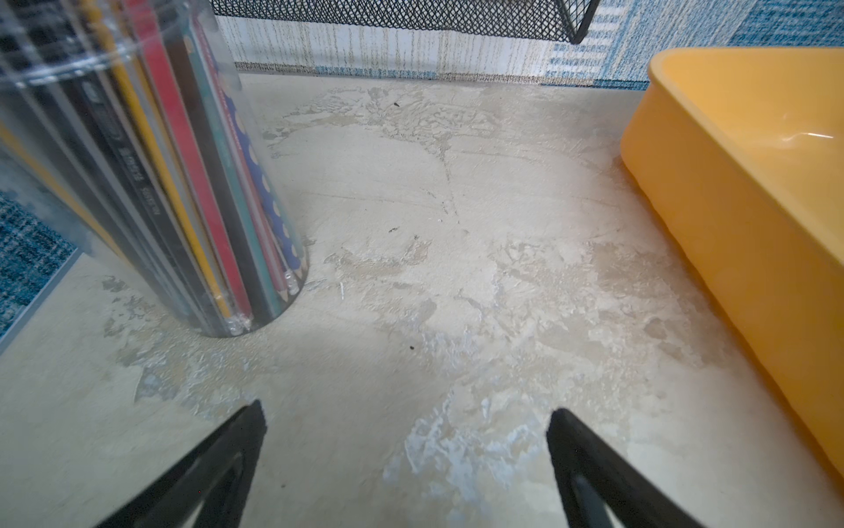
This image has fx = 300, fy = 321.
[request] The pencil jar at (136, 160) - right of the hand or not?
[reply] Nope.
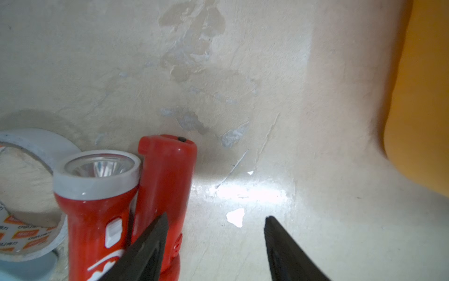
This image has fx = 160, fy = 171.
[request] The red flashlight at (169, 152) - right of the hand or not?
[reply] Nope.
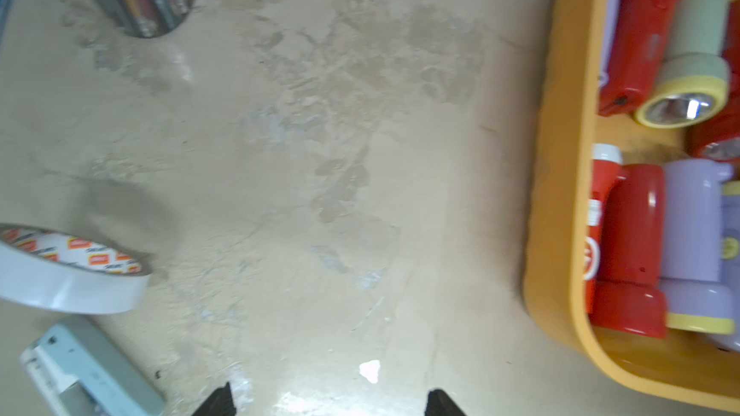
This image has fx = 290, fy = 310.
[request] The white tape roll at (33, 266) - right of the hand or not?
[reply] Nope.
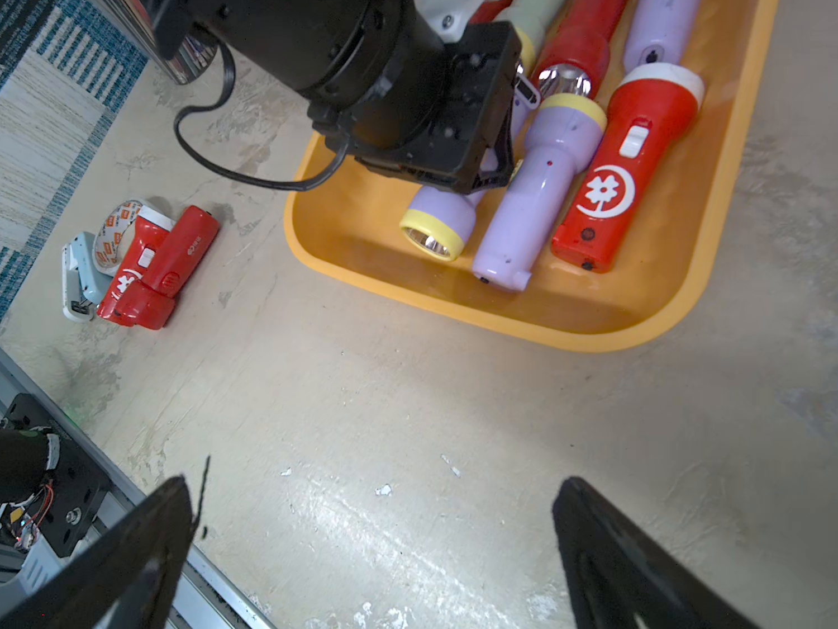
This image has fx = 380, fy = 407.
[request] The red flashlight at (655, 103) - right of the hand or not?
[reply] Yep.
